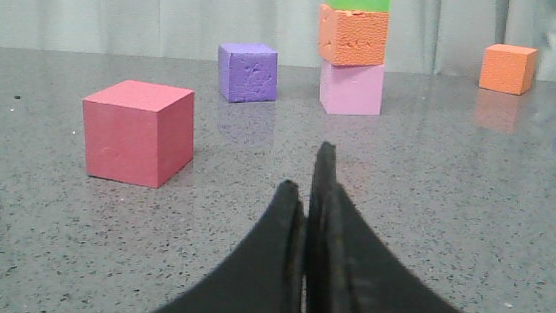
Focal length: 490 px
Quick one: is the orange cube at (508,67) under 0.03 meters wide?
No.

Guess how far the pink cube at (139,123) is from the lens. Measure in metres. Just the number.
0.351

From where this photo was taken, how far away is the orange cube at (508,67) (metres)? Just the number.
0.701

